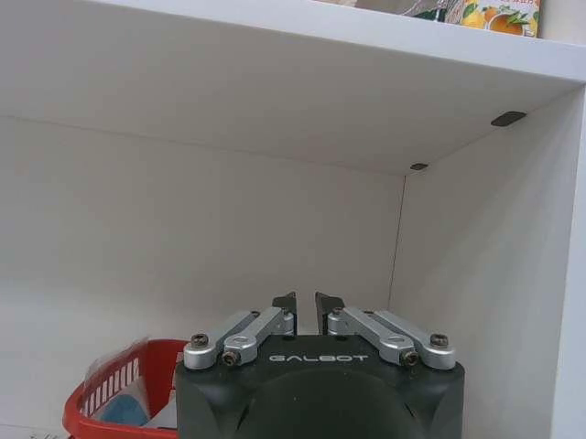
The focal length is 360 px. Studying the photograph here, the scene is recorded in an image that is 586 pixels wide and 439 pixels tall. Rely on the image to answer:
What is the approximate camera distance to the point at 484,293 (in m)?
0.22

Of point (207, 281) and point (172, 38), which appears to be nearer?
point (172, 38)

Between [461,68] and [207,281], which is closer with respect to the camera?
[461,68]

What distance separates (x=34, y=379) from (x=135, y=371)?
13.6cm

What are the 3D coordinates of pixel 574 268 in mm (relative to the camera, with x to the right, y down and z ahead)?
(130, 21, 162)

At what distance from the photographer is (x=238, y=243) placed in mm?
387

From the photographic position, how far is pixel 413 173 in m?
0.38

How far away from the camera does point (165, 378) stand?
353 millimetres

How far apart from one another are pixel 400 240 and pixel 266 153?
17.2cm

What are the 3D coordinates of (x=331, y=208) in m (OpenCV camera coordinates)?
(0.047, -0.016, 0.395)

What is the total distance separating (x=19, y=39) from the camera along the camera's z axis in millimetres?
206

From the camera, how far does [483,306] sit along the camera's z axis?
222 millimetres

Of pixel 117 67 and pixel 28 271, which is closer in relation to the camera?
pixel 117 67

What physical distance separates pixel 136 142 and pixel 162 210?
0.08 metres

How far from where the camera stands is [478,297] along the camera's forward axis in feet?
0.75

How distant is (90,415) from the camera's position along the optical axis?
24.7 cm

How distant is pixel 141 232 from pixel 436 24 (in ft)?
1.08

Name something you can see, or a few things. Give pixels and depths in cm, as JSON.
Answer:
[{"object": "red basket", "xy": [111, 394], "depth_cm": 28.3}]
